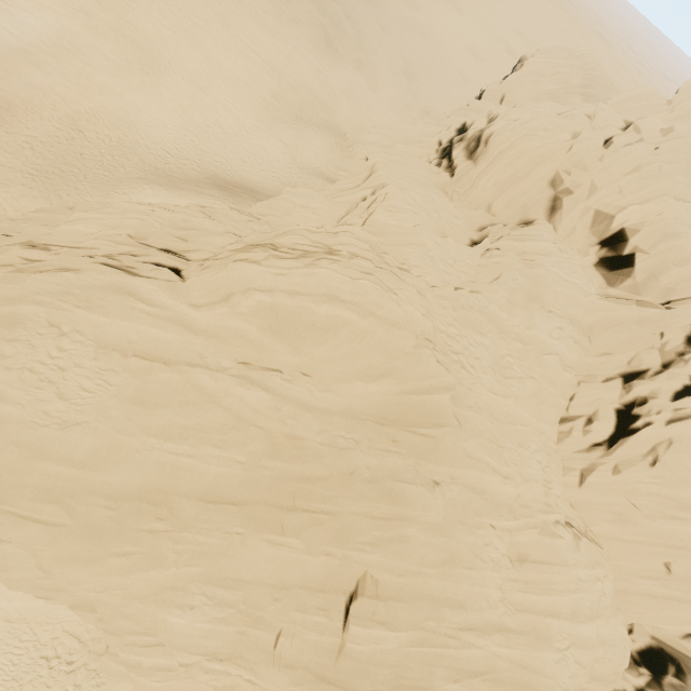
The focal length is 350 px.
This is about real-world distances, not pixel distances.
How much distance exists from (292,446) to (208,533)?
4.92 meters

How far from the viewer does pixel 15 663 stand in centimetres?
1564

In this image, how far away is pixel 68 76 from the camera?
82.1ft

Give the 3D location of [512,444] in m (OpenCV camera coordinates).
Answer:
(7.85, 4.65, 16.25)

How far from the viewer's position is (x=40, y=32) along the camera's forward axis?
80.5 feet

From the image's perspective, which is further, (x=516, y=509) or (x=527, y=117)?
(x=527, y=117)

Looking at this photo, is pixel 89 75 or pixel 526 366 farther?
pixel 89 75

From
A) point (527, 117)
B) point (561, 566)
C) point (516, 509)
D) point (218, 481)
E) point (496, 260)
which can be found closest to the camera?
point (218, 481)

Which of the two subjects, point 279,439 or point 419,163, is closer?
point 279,439

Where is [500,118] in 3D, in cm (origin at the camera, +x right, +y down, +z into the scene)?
(1151, -1689, 2567)

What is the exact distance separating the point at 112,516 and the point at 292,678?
363 inches

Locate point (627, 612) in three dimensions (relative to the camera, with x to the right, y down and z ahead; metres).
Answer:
(13.47, 12.75, 16.48)

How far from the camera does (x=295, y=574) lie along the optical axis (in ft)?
48.5

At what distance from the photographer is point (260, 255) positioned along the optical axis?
42.1 feet

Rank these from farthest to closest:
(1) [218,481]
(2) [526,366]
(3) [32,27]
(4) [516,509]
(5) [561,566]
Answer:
(3) [32,27], (2) [526,366], (4) [516,509], (5) [561,566], (1) [218,481]

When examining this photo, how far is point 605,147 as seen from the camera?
1964 centimetres

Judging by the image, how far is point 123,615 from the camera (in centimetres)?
1564

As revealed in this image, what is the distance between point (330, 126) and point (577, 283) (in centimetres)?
3116

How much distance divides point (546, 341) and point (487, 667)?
14.0m

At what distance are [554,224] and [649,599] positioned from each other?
20115mm

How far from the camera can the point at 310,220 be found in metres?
20.1

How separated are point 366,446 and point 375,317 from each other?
16.5 feet

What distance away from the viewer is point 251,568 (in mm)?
14625
